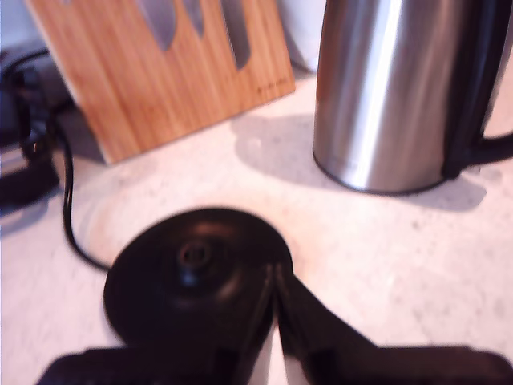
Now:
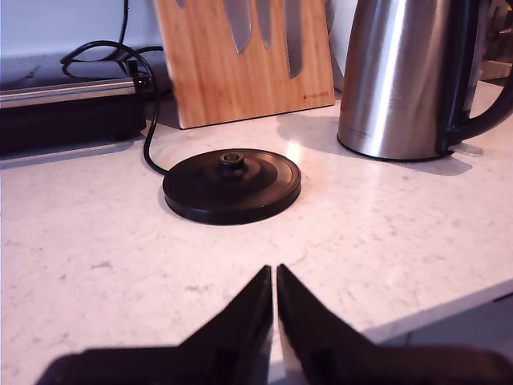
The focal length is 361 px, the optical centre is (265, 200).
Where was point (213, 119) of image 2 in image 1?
[149, 144]
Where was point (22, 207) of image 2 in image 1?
out of view
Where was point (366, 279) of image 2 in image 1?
out of view
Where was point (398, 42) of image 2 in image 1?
[397, 53]
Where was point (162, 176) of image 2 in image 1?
[100, 276]
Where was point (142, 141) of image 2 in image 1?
[59, 202]
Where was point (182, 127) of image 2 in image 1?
[109, 164]
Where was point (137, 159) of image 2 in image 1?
[58, 239]
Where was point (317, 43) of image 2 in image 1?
[265, 17]
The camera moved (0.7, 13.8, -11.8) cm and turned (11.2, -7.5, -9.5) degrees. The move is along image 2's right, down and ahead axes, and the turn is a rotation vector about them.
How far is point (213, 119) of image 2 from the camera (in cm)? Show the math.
Match in image 1: (149, 144)
Lens distortion: small
With the camera's turn undone = (149, 144) rotated by (-11.2, 7.5, 9.5) degrees = (205, 202)
Disparity in y = 202 − 119 = 83 px
Pixels from centre = 202 − 200 = 2 px
Depth = (focal length × move down − pixels from centre × move ahead) / disparity = (361 × 13.8 − 2 × (-11.8)) / 83 = (4981.8 − (-23.6)) / 83 = 5005.4 / 83 = 60.3 cm
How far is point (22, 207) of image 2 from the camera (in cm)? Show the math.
Match in image 1: out of view, so can't triangulate
Depth by eye ≈ 38.8 cm
